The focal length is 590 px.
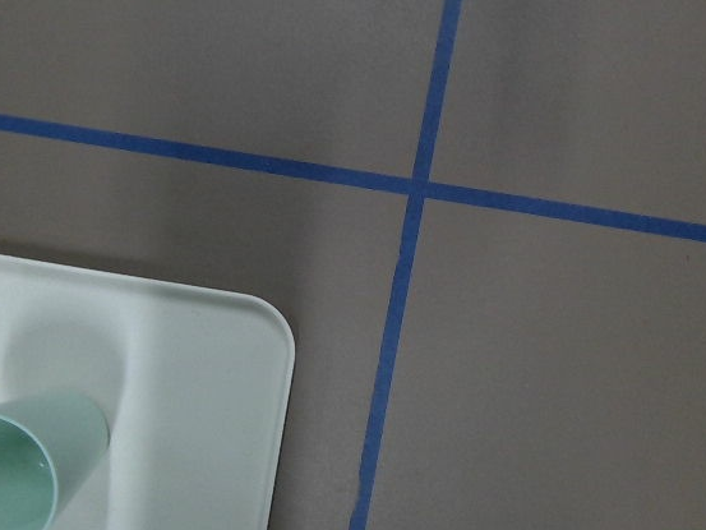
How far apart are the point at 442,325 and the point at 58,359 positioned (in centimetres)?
24.0

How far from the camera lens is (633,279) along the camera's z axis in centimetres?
35.8

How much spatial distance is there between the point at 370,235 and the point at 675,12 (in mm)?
221

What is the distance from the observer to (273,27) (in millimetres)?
353

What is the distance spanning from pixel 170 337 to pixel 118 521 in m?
0.122

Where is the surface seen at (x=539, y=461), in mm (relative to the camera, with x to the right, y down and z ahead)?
(114, 121, 365)

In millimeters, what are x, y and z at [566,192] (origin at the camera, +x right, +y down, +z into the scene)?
(127, -43, 355)

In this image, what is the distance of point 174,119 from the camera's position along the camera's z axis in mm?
356

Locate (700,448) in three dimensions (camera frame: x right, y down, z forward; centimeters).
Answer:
(21.1, 11.2, 36.3)

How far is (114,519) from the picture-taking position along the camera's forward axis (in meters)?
0.367

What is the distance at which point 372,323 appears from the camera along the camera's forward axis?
0.361 metres

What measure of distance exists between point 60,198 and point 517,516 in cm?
34.5

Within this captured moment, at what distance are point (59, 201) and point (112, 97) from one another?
7.2 cm

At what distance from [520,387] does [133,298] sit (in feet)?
0.799

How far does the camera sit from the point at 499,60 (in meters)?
0.352

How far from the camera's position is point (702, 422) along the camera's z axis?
0.362 meters

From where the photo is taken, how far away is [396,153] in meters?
0.356

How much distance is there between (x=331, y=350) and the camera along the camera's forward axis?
36.3 cm
